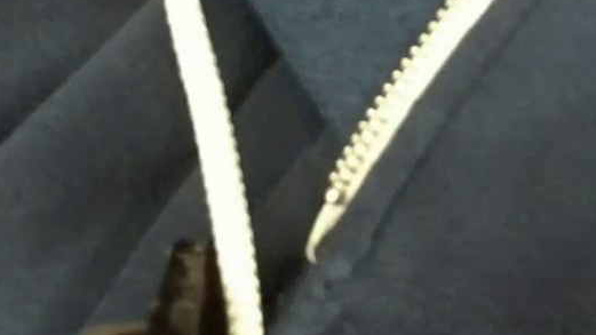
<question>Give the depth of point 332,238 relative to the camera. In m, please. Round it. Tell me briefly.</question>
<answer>From the viewpoint of this photo, point 332,238 is 0.15 metres away.</answer>
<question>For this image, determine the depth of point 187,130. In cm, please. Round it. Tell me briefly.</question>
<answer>Point 187,130 is at a depth of 17 centimetres.</answer>
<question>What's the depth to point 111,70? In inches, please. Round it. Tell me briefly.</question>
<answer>Seen from the camera, point 111,70 lies at a depth of 7 inches.</answer>
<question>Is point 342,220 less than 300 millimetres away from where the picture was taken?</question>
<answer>yes</answer>
